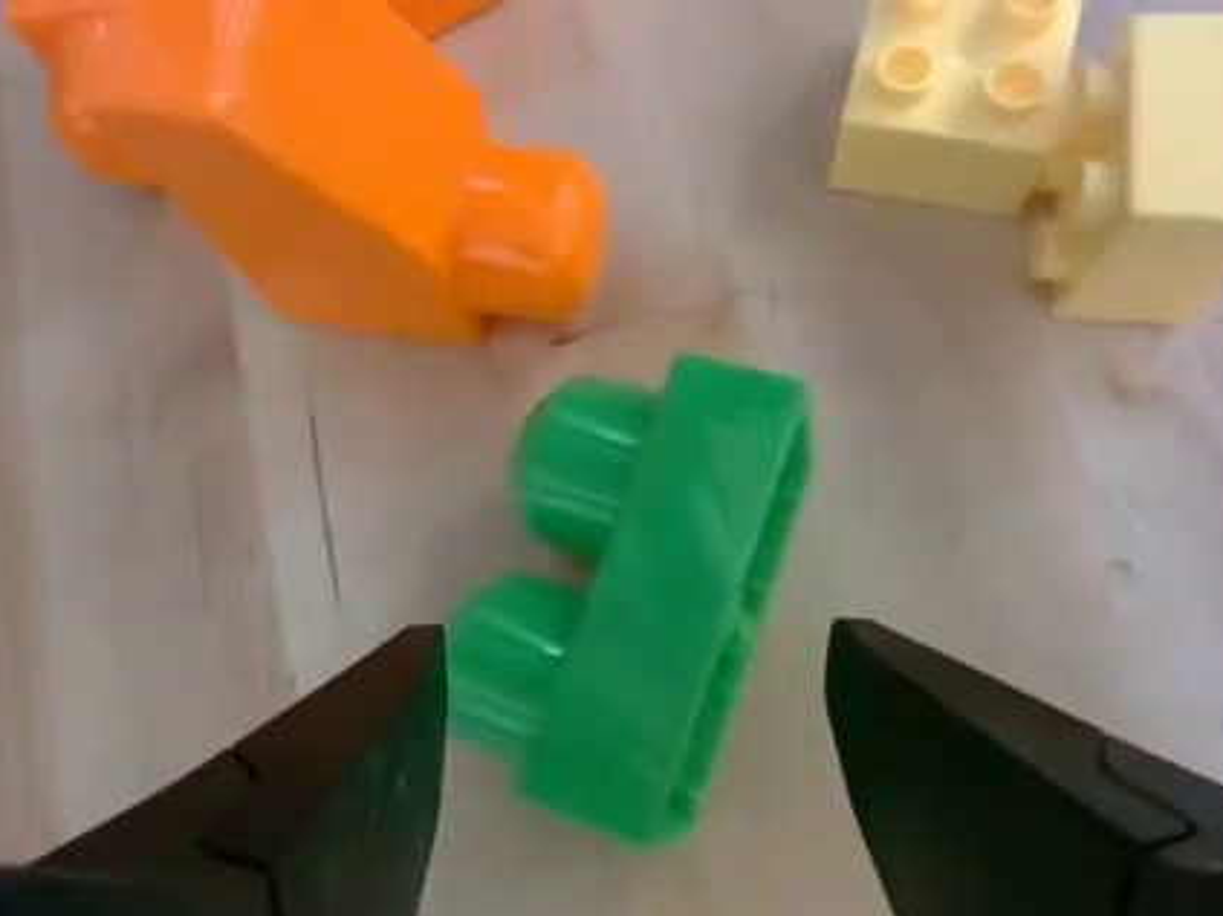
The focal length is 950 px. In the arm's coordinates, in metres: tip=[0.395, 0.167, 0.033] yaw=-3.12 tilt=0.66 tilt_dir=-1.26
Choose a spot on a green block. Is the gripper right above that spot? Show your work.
Green block: pixel (646, 590)
Going straight down, the gripper lands at: (668, 680)
Gap right in the picture ~ -0.003 m
Gap up in the picture ~ 0.011 m
Picture right, in the arm's axes = (cos(yaw), sin(yaw)) = (cos(-3.12), sin(-3.12)) = (-1.000, -0.022)
Picture up, in the arm's axes = (-sin(yaw), cos(yaw)) = (0.022, -1.000)
Move = gap right * picture right + gap up * picture up = -0.003 * (-1.000, -0.022) + 0.011 * (0.022, -1.000) = (0.003, -0.011) m
Goal = tip + move = (0.395, 0.167) + (0.003, -0.011) = (0.398, 0.156) m
Length of the move = sqrt(0.003**2 + (-0.011)**2) = 0.011 m
Lined up (within 0.02 m)? 0.011 < 0.02, so yes
